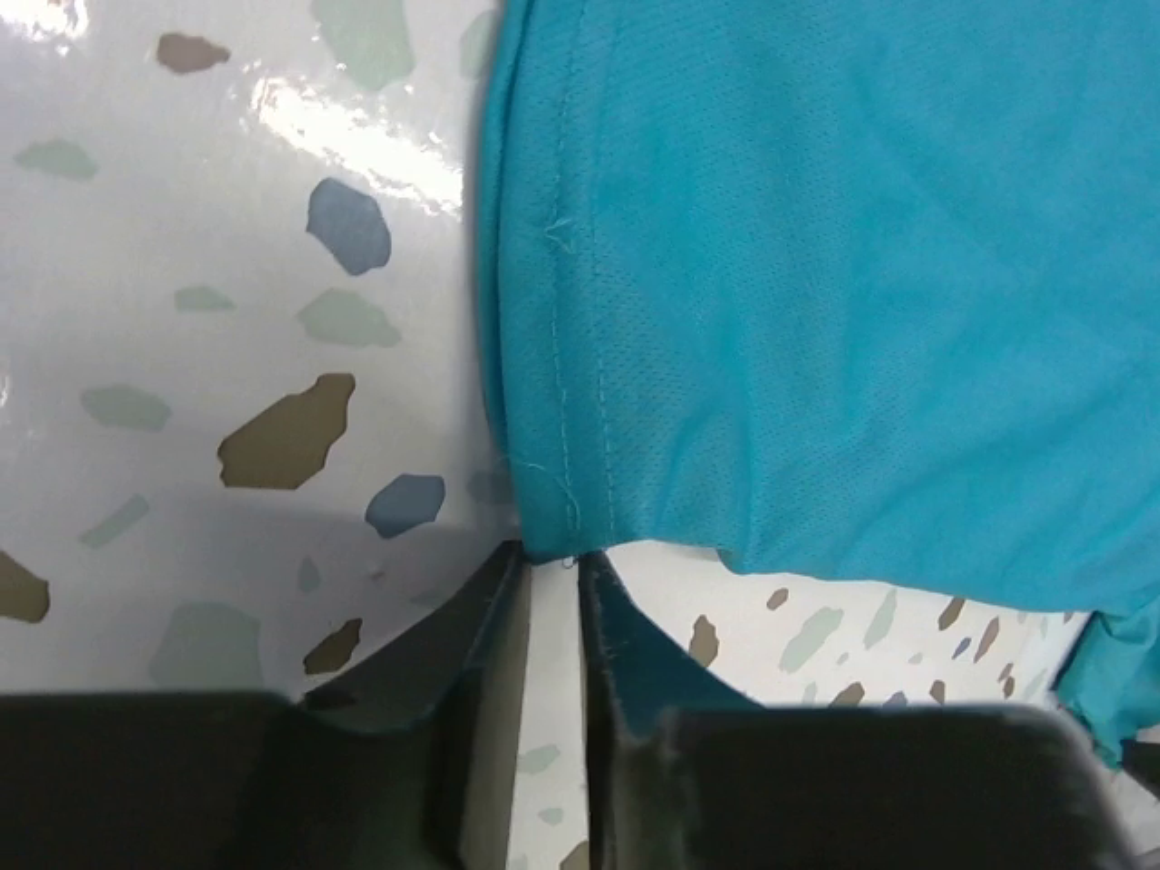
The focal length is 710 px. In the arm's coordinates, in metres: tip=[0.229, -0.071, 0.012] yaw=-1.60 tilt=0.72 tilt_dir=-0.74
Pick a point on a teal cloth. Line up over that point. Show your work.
Teal cloth: at (820, 254)
Going straight down, the gripper lands at: (552, 557)
Error right in the image ≈ 0.072 m
Error up in the image ≈ 0.060 m
Image right, in the arm's axes = (cos(yaw), sin(yaw)) = (cos(-1.60), sin(-1.60)) = (-0.029, -1.000)
Image up, in the arm's axes = (-sin(yaw), cos(yaw)) = (1.000, -0.029)
Move = error right × image right + error up × image up = 0.072 × (-0.029, -1.000) + 0.060 × (1.000, -0.029) = (0.058, -0.074) m
New position = tip + move = (0.229, -0.071) + (0.058, -0.074) = (0.287, -0.145) m
Distance to move = √(0.058² + (-0.074)²) = 0.094 m
Lined up before moving (within 0.02 m)? 0.094 ≥ 0.02, so no
